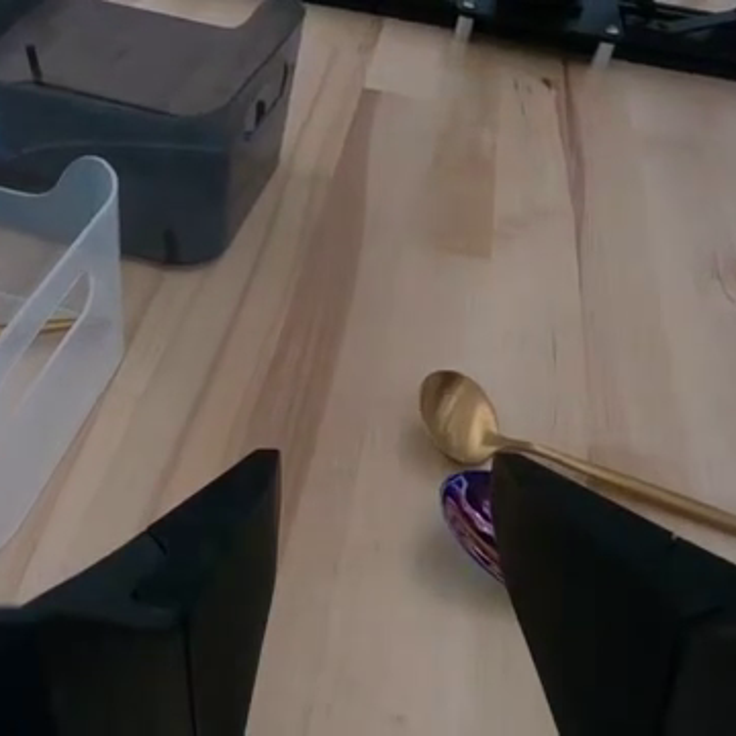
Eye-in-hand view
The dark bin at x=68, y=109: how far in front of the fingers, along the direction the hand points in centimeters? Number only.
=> 19.0
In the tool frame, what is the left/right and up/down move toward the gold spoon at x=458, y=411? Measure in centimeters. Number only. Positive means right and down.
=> [+3.6, +4.6]
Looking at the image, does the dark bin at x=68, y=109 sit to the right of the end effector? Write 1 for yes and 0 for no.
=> 0
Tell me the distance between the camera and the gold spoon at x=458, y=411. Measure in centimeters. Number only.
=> 25.7
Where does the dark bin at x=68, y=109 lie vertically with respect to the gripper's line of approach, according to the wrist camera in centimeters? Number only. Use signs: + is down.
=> -6.5
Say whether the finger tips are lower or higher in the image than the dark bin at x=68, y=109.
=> lower
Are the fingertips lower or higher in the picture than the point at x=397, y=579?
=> higher
